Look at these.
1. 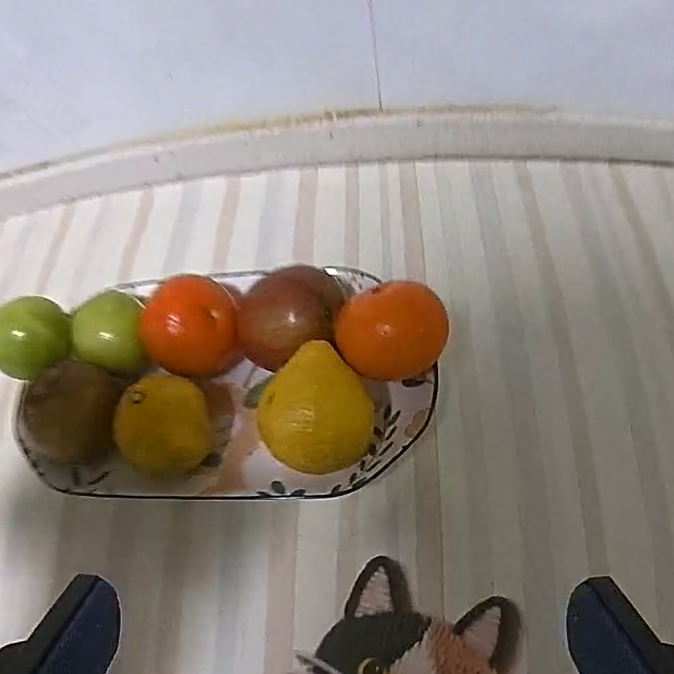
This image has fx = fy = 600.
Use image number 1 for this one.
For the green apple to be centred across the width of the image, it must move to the right.
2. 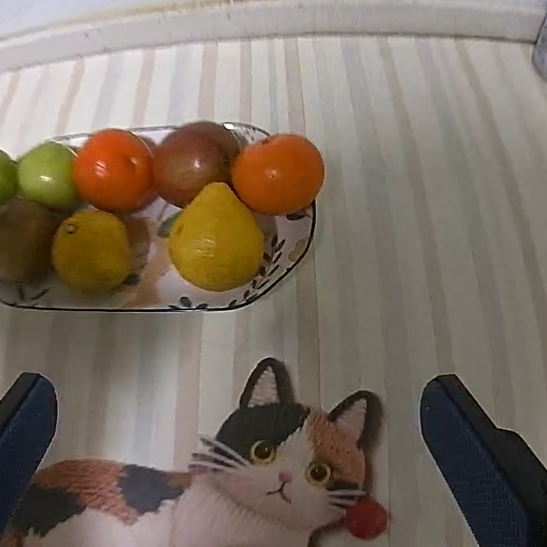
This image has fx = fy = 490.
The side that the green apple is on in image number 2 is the left.
